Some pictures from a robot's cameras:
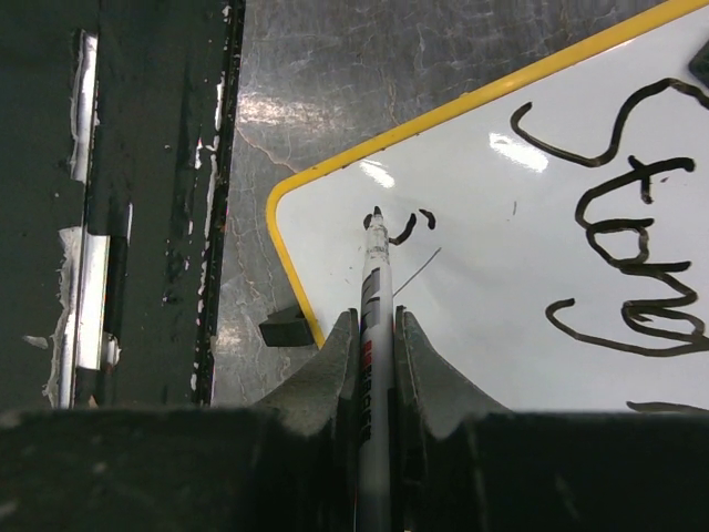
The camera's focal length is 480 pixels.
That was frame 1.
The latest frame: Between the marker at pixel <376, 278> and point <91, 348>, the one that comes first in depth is the marker at pixel <376, 278>.
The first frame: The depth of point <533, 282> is 18 centimetres.
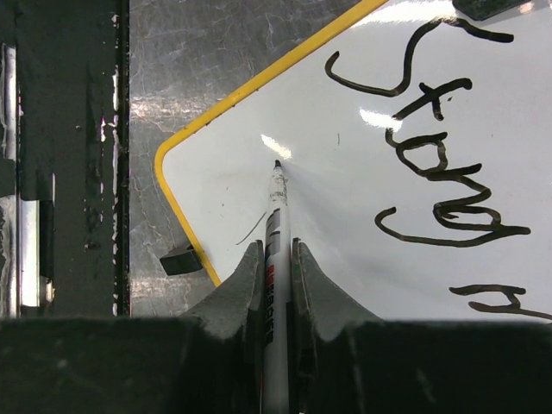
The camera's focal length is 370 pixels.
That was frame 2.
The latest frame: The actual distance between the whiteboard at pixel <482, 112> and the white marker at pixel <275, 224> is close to 9 centimetres.
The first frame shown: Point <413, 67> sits 27 centimetres from the camera.
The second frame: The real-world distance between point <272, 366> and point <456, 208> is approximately 11 centimetres.
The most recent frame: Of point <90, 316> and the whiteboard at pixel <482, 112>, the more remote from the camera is point <90, 316>.
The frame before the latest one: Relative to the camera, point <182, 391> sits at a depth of 26 centimetres.
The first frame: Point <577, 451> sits 3 centimetres from the camera.
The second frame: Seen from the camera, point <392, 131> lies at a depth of 16 centimetres.
